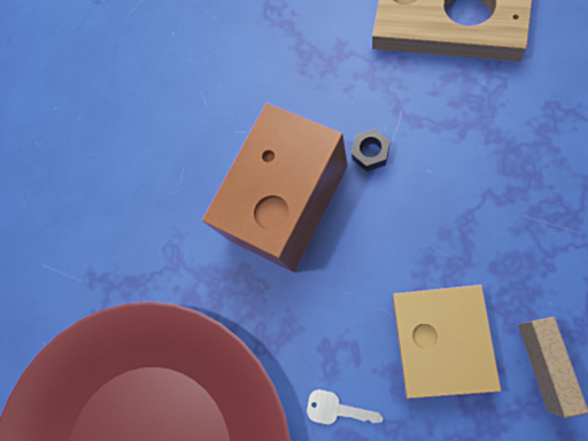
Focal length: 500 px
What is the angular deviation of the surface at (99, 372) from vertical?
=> about 69°
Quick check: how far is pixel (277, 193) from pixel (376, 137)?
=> about 10 centimetres
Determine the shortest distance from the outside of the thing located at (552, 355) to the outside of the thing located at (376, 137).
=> about 14 centimetres
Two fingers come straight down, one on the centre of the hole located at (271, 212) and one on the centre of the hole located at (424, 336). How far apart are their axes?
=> about 12 centimetres
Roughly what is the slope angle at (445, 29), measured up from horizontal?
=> about 0°
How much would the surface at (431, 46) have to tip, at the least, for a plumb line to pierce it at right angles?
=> about 89°
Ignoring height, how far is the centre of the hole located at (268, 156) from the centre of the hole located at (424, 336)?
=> about 15 centimetres
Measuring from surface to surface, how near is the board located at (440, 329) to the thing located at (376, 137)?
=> about 9 centimetres
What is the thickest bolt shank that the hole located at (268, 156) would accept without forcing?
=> about 1 centimetre
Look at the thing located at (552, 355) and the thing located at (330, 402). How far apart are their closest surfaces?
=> about 10 centimetres
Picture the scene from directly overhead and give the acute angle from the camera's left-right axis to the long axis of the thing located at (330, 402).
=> about 11°
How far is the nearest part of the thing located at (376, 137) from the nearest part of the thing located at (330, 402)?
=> about 16 centimetres
